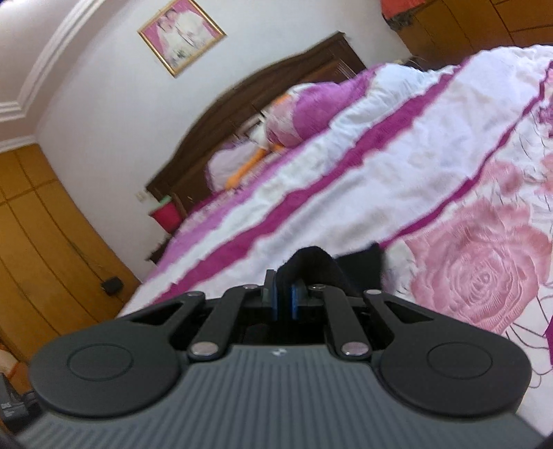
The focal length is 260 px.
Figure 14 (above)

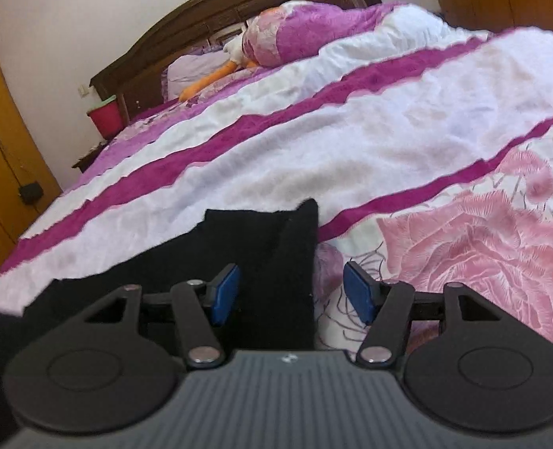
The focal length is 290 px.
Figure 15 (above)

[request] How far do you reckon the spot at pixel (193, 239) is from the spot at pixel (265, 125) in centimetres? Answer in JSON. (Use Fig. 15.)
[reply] {"value_cm": 22}
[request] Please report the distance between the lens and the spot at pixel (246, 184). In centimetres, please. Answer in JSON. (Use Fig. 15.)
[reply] {"value_cm": 27}
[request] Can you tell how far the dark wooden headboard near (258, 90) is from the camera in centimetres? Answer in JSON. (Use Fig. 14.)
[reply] {"value_cm": 184}
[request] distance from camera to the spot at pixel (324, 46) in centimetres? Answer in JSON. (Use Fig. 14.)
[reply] {"value_cm": 169}
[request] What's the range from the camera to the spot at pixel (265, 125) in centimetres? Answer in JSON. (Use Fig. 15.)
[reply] {"value_cm": 39}
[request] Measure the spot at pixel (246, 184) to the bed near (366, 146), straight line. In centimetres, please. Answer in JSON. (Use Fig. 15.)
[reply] {"value_cm": 11}
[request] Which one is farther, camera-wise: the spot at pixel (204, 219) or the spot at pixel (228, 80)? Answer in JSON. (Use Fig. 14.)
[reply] {"value": "spot at pixel (228, 80)"}
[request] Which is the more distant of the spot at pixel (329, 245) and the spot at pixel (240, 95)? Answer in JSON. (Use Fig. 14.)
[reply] {"value": "spot at pixel (240, 95)"}
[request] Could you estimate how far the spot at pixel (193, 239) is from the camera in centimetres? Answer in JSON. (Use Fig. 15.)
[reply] {"value_cm": 24}
